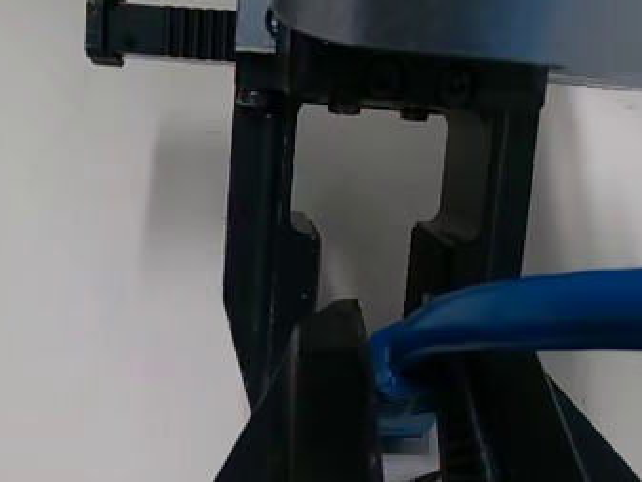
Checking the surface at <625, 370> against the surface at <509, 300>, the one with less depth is the surface at <509, 300>.
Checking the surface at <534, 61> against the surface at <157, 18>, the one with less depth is the surface at <534, 61>.
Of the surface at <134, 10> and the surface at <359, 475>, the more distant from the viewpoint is the surface at <134, 10>.
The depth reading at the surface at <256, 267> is 12.0 cm.
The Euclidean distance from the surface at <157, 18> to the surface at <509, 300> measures 9.1 cm.
